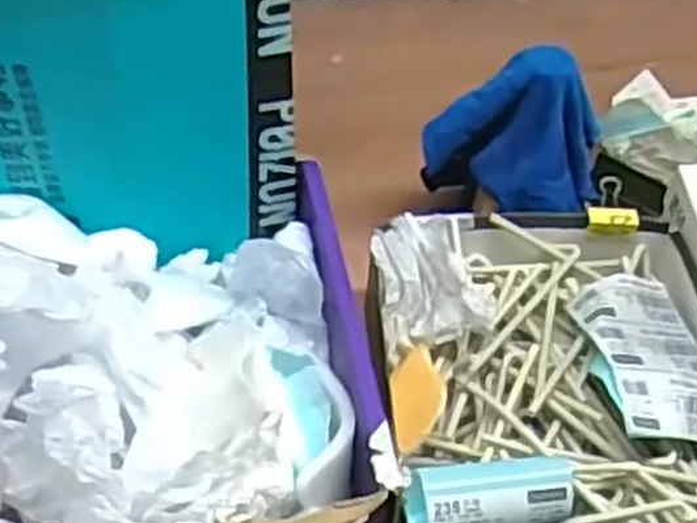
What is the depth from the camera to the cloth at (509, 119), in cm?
81.2
